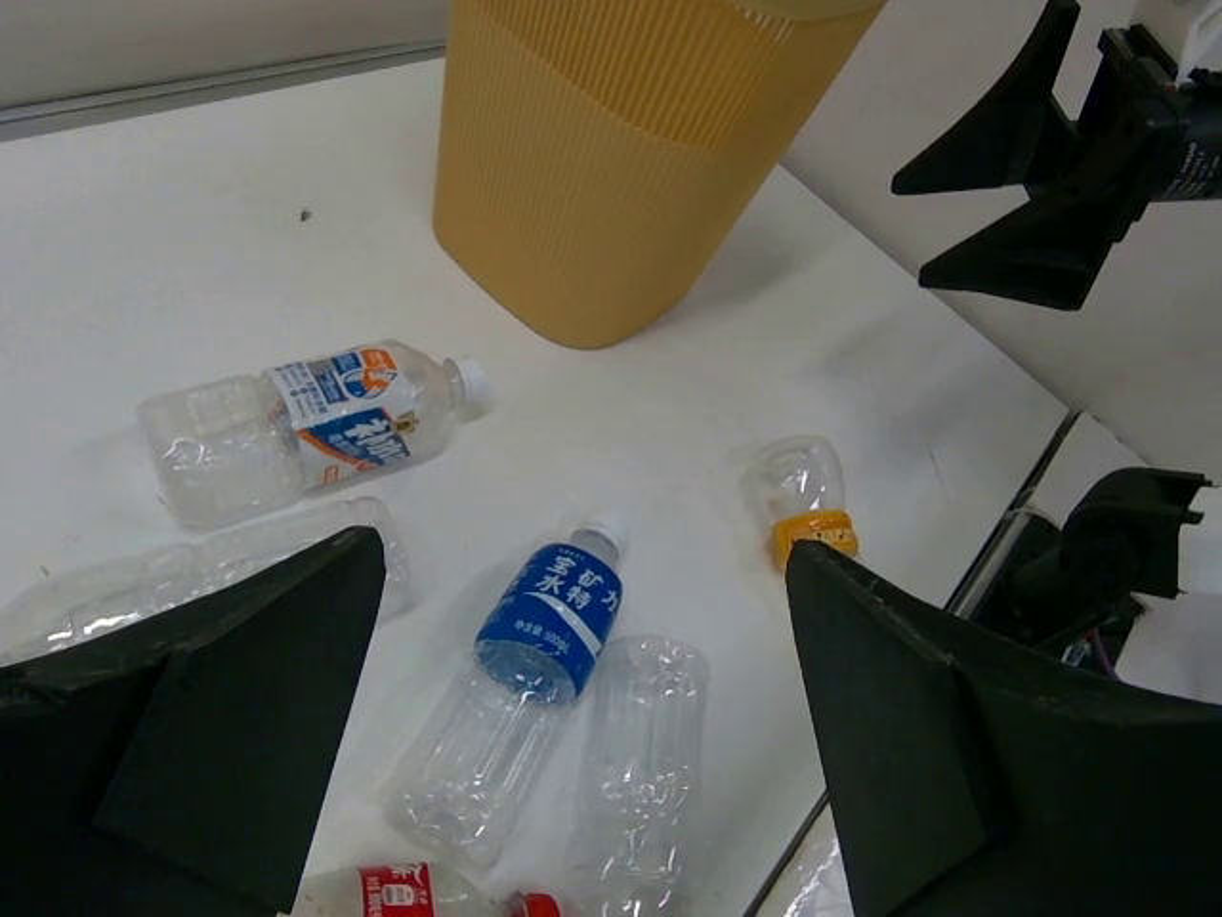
[request] teleop here, will the blue-labelled bottle at (461,784) fit between the pads at 100 millimetres open?
[reply] yes
[request] I'd like the real length of the blue-labelled bottle at (461,784), please. (in mm) Reply in plain English.
[reply] Taking its longest dimension, the blue-labelled bottle at (461,784) measures about 199 millimetres.
[request] Please tell me whether the bin or the red label is farther from the camera. Reply in plain English.
[reply] Between the red label and the bin, the one that lies farther from the camera is the bin.
[request] What's the distance to the blue-labelled bottle at (461,784) from the camera position, in mm? Reply in plain English.
[reply] The distance between the lens and the blue-labelled bottle at (461,784) is 389 millimetres.
